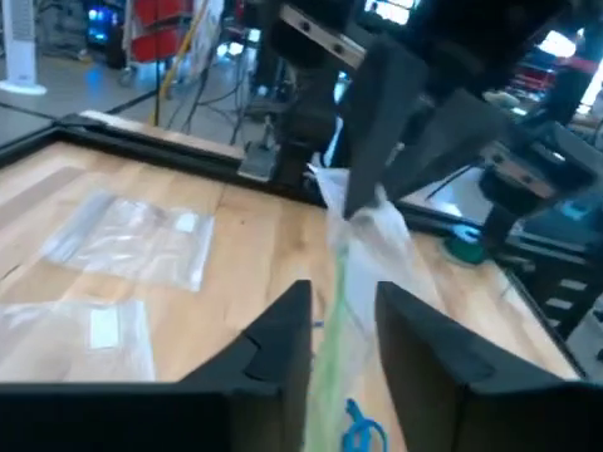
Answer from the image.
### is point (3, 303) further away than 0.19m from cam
Yes.

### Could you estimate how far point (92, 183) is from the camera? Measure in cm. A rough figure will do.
54cm.

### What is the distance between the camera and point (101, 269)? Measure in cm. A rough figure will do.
40cm.

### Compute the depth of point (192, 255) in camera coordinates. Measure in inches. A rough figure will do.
18in.

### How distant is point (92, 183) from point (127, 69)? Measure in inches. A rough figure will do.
146in.

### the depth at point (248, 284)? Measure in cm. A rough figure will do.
44cm.

